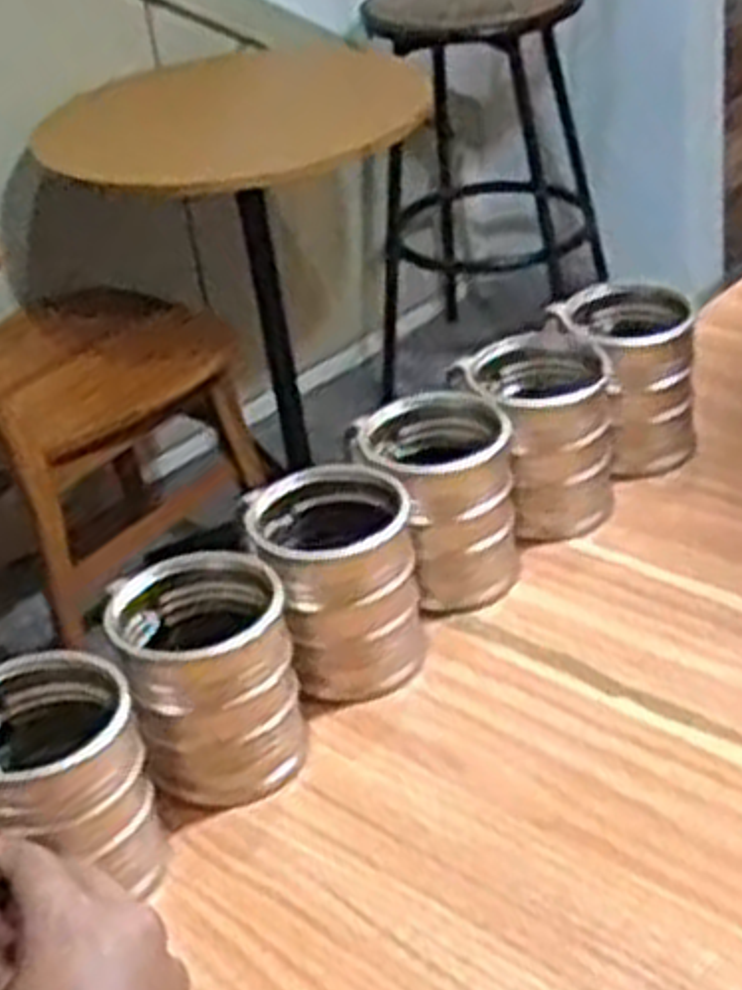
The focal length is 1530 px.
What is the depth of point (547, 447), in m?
0.778
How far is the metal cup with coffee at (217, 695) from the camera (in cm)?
67.4
